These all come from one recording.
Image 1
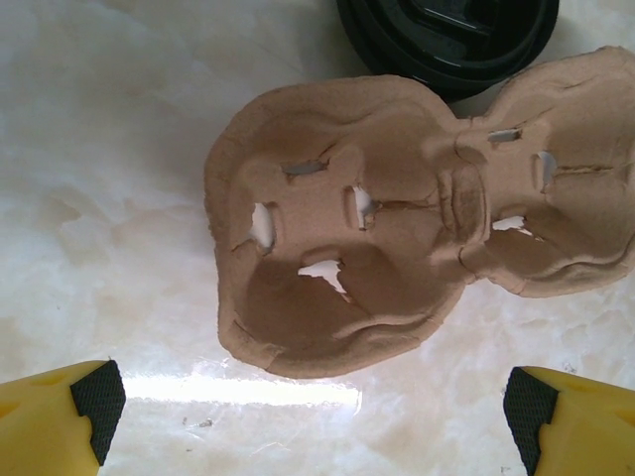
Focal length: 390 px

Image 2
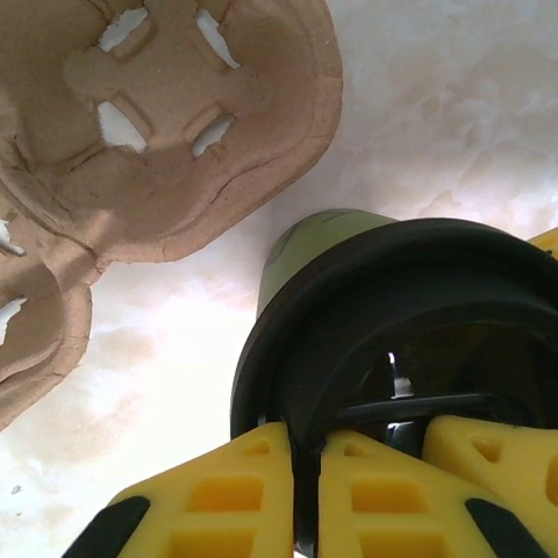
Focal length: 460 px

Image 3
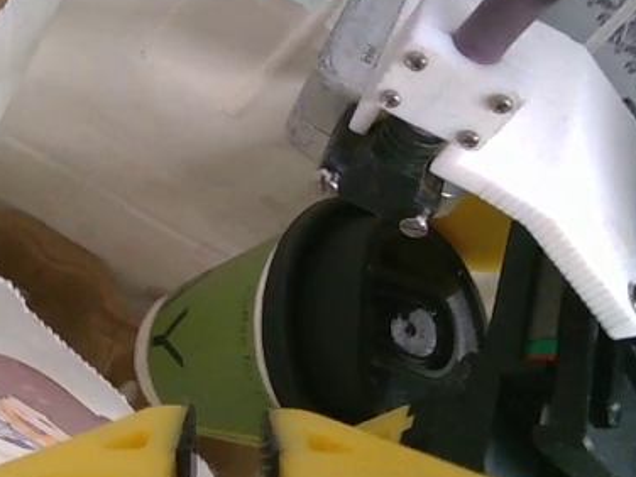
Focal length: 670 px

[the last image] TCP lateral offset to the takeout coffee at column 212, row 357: 0.005 meters to the left.
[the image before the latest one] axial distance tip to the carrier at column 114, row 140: 0.112 meters.
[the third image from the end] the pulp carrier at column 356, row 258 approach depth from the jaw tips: 0.094 meters.
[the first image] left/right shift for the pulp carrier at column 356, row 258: 0.020 meters to the right.
